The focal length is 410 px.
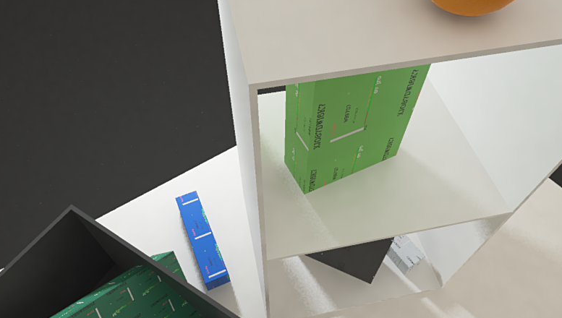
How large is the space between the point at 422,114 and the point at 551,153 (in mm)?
210

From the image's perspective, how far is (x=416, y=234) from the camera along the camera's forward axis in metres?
0.845

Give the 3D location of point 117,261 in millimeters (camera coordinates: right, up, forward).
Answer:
(-310, -195, 775)

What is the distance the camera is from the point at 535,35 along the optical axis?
0.295 m

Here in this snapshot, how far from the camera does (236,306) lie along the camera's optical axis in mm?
763

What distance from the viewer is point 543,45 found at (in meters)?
0.295

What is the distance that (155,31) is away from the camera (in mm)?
2326

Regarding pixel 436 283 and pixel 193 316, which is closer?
pixel 193 316

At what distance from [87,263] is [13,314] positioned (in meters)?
0.133

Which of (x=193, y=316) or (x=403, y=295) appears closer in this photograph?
(x=193, y=316)

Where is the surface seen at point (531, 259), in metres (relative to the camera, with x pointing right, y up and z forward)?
(0.495, -0.200, 0.820)

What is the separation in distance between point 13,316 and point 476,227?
720 millimetres

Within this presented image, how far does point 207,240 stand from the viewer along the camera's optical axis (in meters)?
0.797

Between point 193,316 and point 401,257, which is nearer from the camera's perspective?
point 193,316

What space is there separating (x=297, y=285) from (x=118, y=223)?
0.397 metres

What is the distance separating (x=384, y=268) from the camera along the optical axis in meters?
0.802

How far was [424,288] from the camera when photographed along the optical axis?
780mm

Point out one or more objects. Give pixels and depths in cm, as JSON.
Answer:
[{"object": "box", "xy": [202, 241], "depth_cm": 79.6}]
